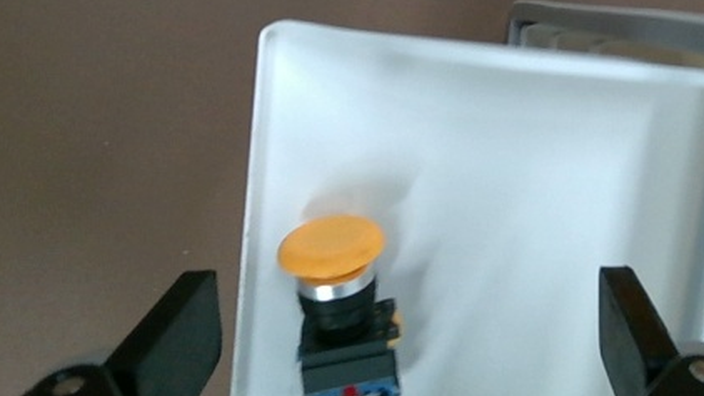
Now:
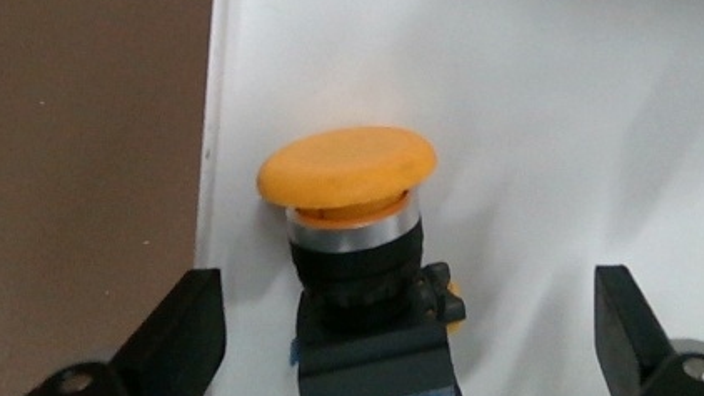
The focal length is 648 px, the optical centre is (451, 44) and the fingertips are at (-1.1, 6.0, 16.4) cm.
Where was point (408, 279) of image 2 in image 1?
[366, 313]
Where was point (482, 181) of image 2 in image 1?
[420, 247]
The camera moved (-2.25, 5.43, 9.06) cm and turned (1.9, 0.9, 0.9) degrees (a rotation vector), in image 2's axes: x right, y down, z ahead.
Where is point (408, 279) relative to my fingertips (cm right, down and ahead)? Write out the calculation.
In image 1: (366, 313)
Lens distortion: small
Without the rotation = (366, 313) rotated by (-1.9, -0.9, -0.9) degrees = (359, 341)
Disparity in y = 341 − 279 = 62 px
Pixels from centre = 341 − 44 = 297 px
Depth = (focal length × move down − pixels from centre × move ahead) / disparity = (648 × 5.43 − 297 × 9.06) / 62 = (3518.64 − 2690.82) / 62 = 827.82 / 62 = 13.4 cm
Right of the camera = (x − centre x) × depth / focal length = (408 − 451) × 13.4 / 648 = -0.9 cm
Down from the camera = (y − centre y) × depth / focal length = (279 − 44) × 13.4 / 648 = 4.9 cm
Offset = (right, down, depth) − fingertips = (-0.9, 4.9, 13.4) − (-1.1, 6.0, 16.4) = (0.2, -1.1, -3.0) cm
Would closing now pinch that exact spot? maybe
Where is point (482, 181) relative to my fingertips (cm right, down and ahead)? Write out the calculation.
In image 1: (420, 247)
Lens distortion: small
Without the rotation = (420, 247) rotated by (-1.9, -0.9, -0.9) degrees = (413, 272)
Disparity in y = 272 − 181 = 91 px
Pixels from centre = 272 − 44 = 228 px
Depth = (focal length × move down − pixels from centre × move ahead) / disparity = (648 × 5.43 − 228 × 9.06) / 91 = (3518.64 − 2065.68) / 91 = 1452.96 / 91 = 16.0 cm
Right of the camera = (x − centre x) × depth / focal length = (482 − 451) × 16.0 / 648 = 0.8 cm
Down from the camera = (y − centre y) × depth / focal length = (181 − 44) × 16.0 / 648 = 3.4 cm
Offset = (right, down, depth) − fingertips = (0.8, 3.4, 16.0) − (-1.1, 6.0, 16.4) = (1.9, -2.6, -0.4) cm
Would closing now pinch that exact spot? no
